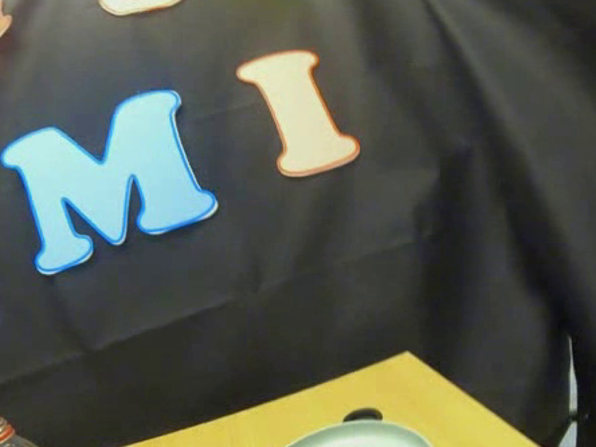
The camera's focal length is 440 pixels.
**Question:** Estimate the camera's range to the wooden table near (483,426). A rough figure will do.
**Answer:** Approx. 40 cm.

**Question:** Estimate the camera's range to the spot at (329,341). A rough figure will do.
**Answer:** Approx. 76 cm.

**Question:** Estimate the camera's range to the spot at (395,322). A rough figure will do.
**Answer:** Approx. 78 cm.

